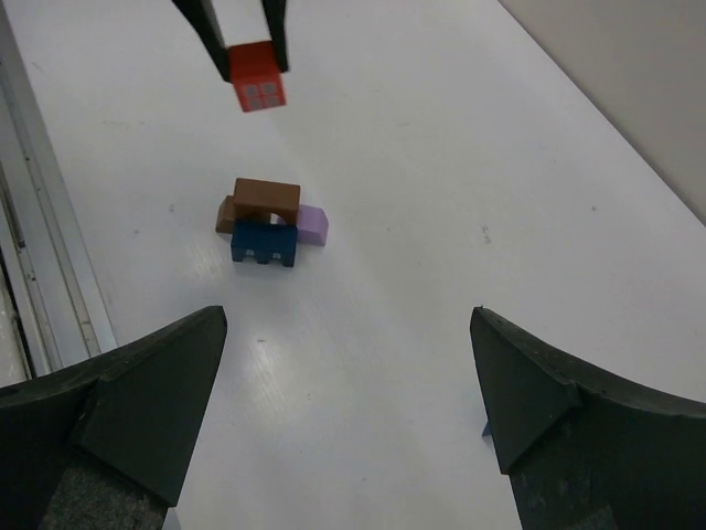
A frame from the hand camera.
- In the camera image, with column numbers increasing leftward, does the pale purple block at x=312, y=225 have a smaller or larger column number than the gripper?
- Larger
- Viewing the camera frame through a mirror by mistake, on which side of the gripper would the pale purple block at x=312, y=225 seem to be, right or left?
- Right
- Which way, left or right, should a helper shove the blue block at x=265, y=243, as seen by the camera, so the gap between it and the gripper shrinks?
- Right
